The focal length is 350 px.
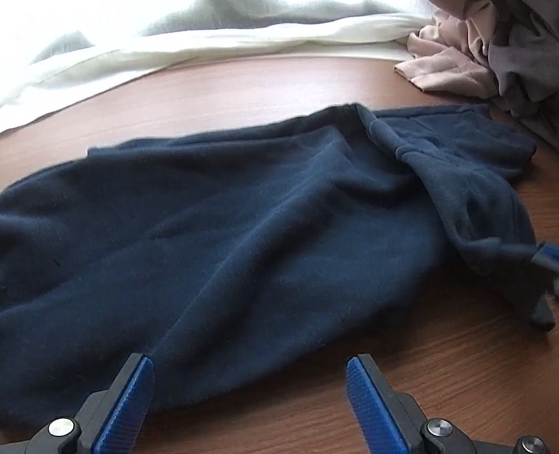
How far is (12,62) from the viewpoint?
33.4cm

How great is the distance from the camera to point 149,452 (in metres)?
0.134

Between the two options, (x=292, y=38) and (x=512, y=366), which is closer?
(x=512, y=366)

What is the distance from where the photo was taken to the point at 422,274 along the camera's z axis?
6.86 inches

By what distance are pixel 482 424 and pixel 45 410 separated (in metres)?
0.233

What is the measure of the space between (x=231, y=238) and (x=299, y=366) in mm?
77

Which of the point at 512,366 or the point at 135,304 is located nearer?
the point at 135,304

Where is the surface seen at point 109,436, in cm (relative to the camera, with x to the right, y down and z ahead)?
(-4.1, 5.0, 6.5)

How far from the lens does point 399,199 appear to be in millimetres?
218

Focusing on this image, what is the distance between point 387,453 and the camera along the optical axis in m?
0.072

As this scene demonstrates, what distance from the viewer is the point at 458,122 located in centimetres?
32.2

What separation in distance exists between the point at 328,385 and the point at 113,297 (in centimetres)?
11.8

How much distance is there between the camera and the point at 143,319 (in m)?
0.148

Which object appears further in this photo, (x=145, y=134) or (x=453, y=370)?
(x=145, y=134)

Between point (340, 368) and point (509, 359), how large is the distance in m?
0.120

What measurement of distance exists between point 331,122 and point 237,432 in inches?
8.82

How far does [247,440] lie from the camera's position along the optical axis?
0.475 ft

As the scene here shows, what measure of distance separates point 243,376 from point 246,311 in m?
0.031

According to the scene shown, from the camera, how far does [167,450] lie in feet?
0.448

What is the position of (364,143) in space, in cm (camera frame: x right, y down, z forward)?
(6.4, -6.4, 25.1)

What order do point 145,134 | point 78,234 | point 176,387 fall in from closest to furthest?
point 176,387, point 78,234, point 145,134

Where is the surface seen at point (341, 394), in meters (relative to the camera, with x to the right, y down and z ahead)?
(0.034, 0.086, 0.163)

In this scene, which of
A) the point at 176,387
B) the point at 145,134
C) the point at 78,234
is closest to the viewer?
the point at 176,387
